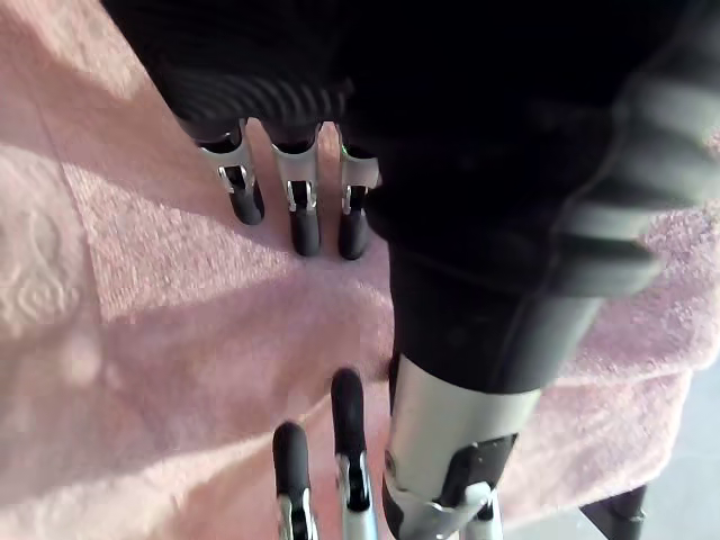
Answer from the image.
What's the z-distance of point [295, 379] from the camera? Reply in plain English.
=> The estimated depth of point [295, 379] from the camera is 168 millimeters.
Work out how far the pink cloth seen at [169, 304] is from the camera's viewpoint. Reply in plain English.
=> The distance between the lens and the pink cloth seen at [169, 304] is 166 millimeters.
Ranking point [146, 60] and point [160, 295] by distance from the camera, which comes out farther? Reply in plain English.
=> In terms of distance to the camera, between point [146, 60] and point [160, 295] the larger belongs to point [160, 295].
